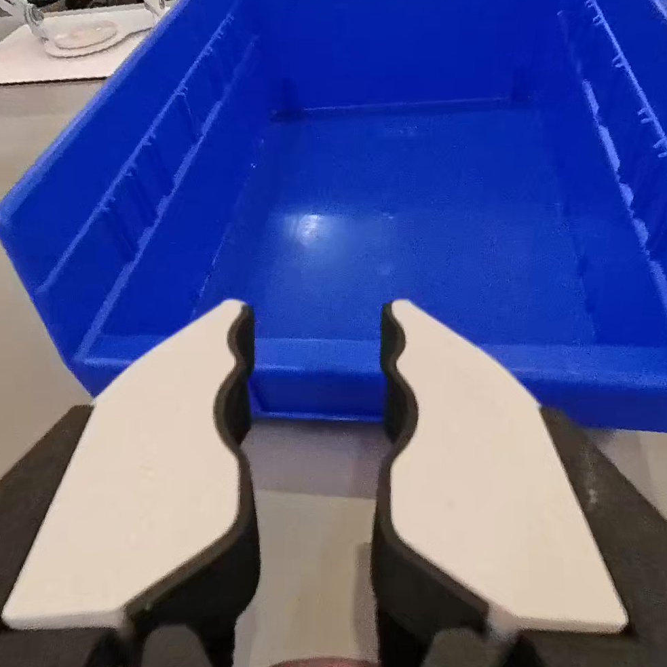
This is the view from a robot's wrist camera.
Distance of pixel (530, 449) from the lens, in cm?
8.5 cm
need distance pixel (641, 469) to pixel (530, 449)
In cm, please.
13.7 cm
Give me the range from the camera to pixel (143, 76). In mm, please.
237 mm
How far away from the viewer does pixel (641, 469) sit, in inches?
7.6 in
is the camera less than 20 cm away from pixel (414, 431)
yes
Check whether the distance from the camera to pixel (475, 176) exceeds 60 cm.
no
